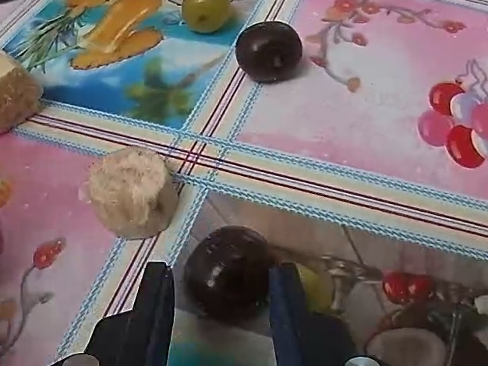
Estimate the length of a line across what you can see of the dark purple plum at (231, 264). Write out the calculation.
Actual size ≈ 3.0 cm
Edge pixels: (211, 320), (246, 228)
Size in pixels = √((246 - 211)² + (320 - 228)²) = 98 px
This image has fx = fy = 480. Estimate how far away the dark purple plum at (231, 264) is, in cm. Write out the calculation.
Distance = focal length · actual size / size in pixels = 480 · 3.0 / 98 = 14.7 cm
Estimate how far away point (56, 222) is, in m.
0.168
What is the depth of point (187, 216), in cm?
16.4
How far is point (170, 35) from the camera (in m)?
0.231
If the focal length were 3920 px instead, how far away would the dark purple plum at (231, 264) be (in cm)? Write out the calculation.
Distance = focal length · actual size / size in pixels = 3920 · 3.0 / 98 = 120.0 cm
